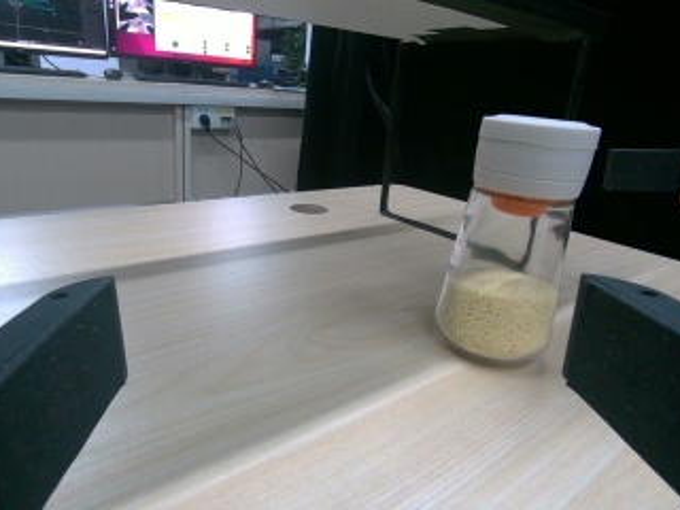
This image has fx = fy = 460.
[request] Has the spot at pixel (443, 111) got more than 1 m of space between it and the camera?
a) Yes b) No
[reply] a)
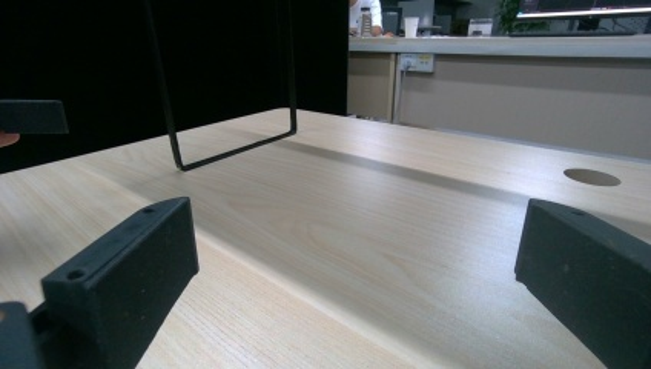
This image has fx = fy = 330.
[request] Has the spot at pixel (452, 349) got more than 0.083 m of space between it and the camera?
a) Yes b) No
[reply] a)
